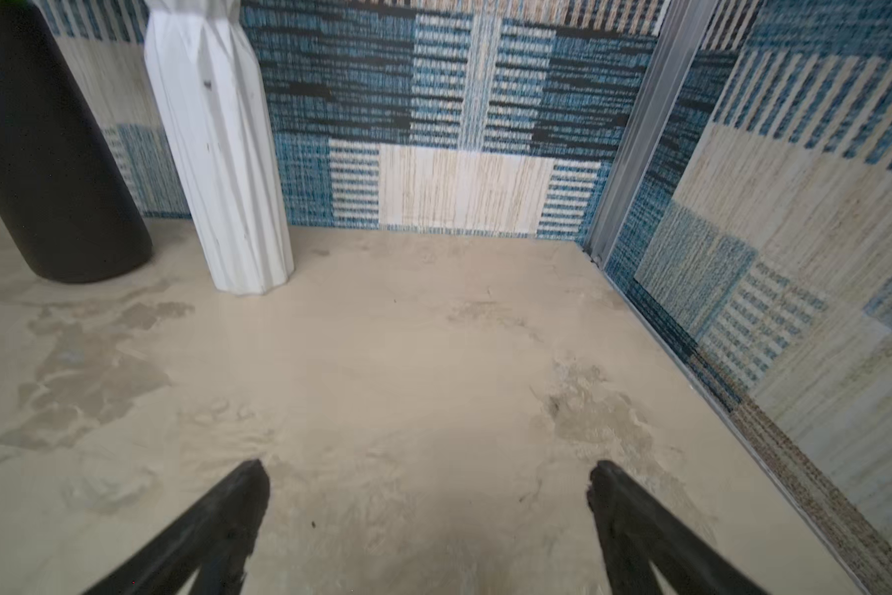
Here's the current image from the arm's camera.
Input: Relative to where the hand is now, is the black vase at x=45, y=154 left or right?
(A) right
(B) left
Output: (B)
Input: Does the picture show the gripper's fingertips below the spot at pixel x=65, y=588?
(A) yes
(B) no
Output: (B)
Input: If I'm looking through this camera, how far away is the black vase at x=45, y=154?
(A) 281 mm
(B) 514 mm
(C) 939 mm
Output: (A)
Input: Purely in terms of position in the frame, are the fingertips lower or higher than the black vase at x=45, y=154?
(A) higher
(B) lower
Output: (B)
